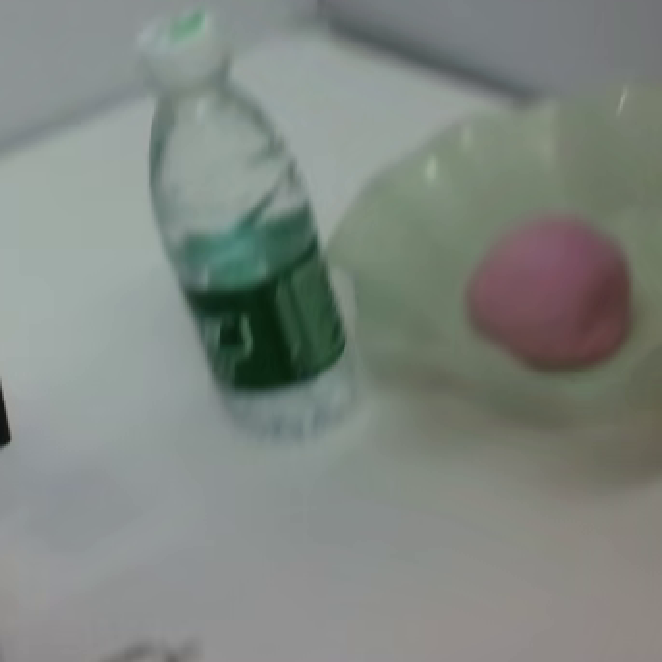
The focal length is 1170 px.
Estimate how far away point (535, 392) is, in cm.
41.9
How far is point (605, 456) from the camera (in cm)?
42.3
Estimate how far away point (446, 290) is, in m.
0.514
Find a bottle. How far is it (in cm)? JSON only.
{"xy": [232, 209], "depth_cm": 43.1}
